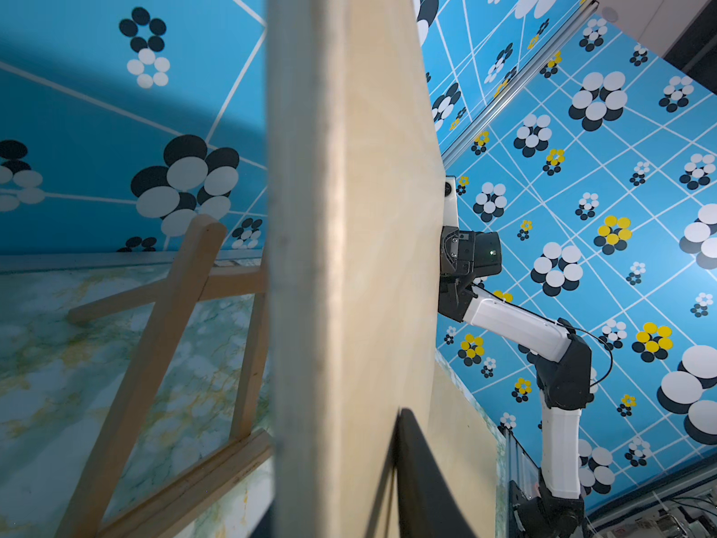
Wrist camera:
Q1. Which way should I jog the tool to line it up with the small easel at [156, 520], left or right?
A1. Left.

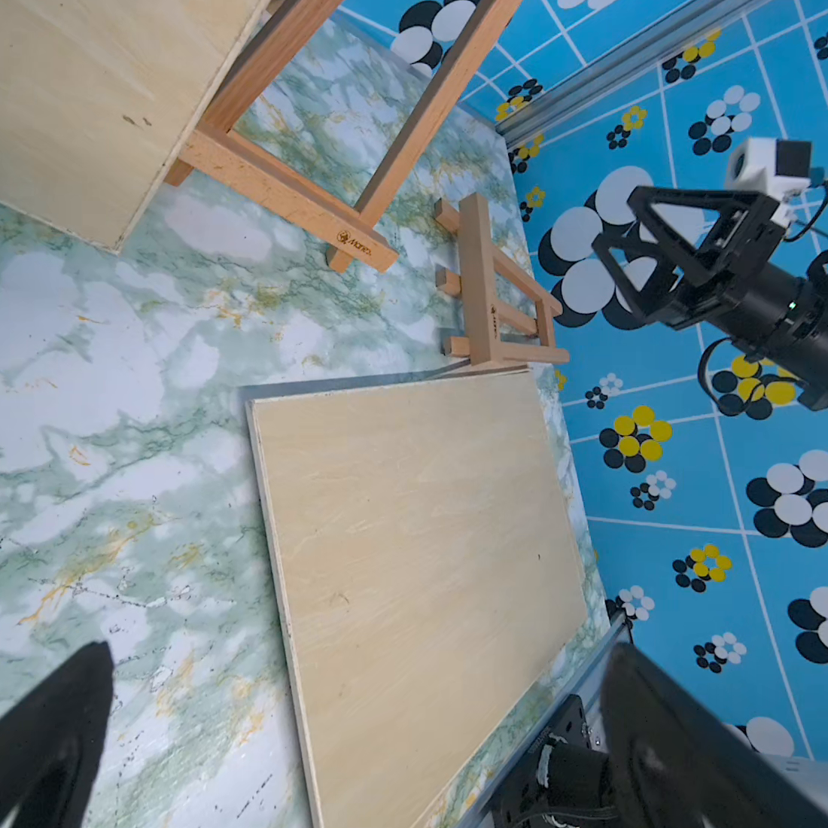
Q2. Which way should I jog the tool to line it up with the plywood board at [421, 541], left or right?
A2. Right.

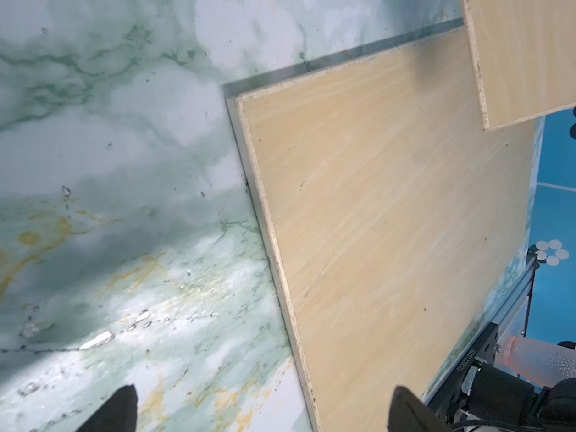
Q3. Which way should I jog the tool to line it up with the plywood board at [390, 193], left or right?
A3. Right.

